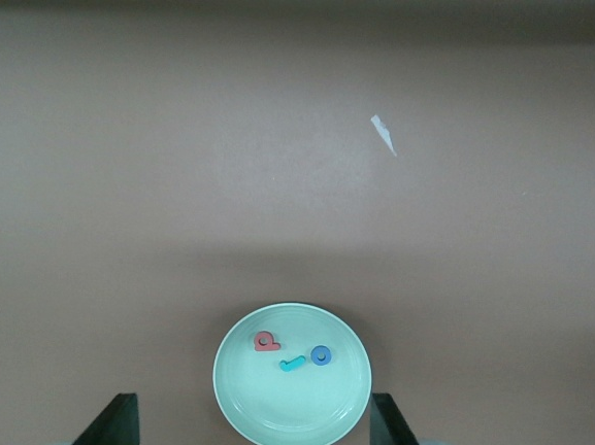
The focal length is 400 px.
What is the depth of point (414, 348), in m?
0.513
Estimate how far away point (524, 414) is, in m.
0.514
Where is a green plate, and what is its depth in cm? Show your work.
Position in the image: (292, 406)
Opposite edges: (213, 378), (370, 378)
Size in pixels = 370 - 213 = 157 px
True size ≈ 19.7 cm
Depth = focal length × true size / size in pixels = 400 × 19.7 / 157 = 50.2 cm
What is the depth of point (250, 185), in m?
0.500
